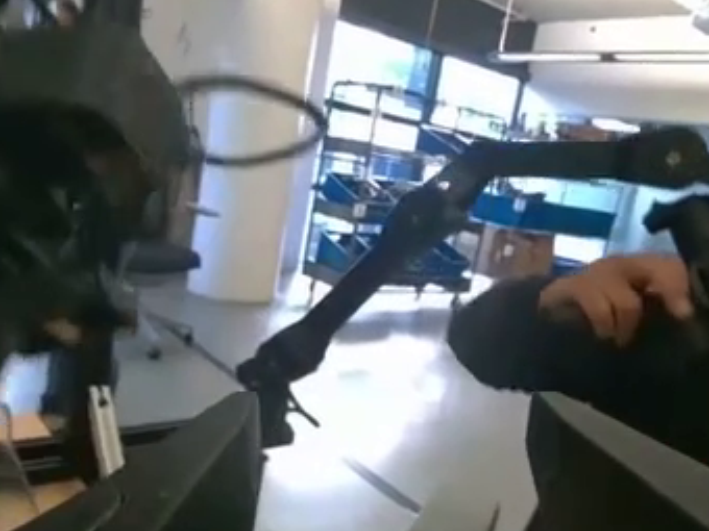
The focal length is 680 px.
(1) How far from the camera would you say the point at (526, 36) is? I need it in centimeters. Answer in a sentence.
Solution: The point at (526, 36) is at a depth of 550.7 centimeters.
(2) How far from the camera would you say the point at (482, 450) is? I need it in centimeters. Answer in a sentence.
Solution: The point at (482, 450) is at a depth of 305.7 centimeters.
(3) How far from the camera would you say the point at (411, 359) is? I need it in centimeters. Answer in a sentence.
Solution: The point at (411, 359) is at a depth of 432.7 centimeters.
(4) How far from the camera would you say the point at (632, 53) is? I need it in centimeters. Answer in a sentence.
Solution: The point at (632, 53) is at a depth of 513.2 centimeters.
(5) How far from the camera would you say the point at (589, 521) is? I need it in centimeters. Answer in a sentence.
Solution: The point at (589, 521) is at a depth of 8.5 centimeters.
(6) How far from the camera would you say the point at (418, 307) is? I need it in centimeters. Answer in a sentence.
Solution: The point at (418, 307) is at a depth of 537.5 centimeters.
